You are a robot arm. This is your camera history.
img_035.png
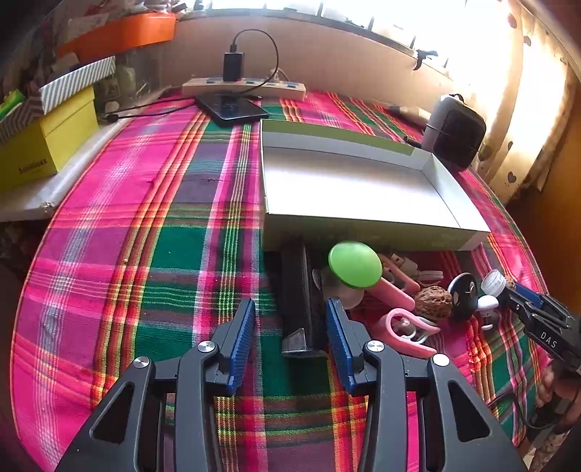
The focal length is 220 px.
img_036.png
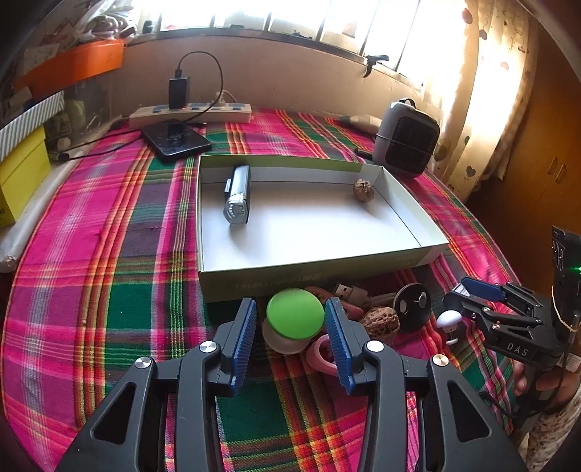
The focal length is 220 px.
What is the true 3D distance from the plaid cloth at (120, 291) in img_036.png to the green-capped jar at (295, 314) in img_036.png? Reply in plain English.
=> The Euclidean distance from the plaid cloth at (120, 291) in img_036.png to the green-capped jar at (295, 314) in img_036.png measures 13.0 centimetres.
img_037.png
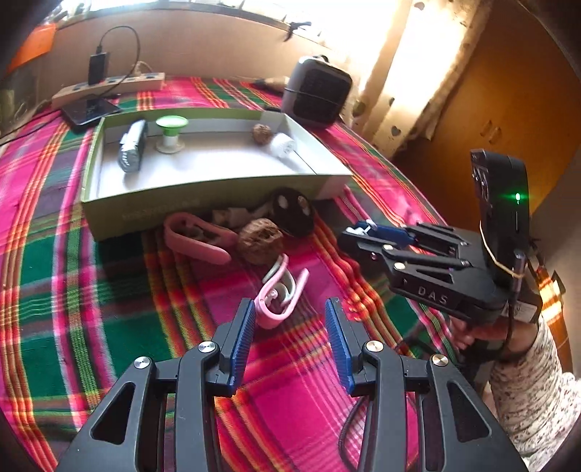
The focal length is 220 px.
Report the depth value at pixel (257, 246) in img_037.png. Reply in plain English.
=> The distance from the camera to pixel (257, 246) in img_037.png comes out to 13.8 centimetres.
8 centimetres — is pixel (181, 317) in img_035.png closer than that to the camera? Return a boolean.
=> false
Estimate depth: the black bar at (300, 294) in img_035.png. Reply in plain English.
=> The depth of the black bar at (300, 294) in img_035.png is 11.9 centimetres.
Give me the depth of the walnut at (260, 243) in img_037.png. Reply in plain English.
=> Seen from the camera, the walnut at (260, 243) in img_037.png lies at a depth of 13.9 centimetres.
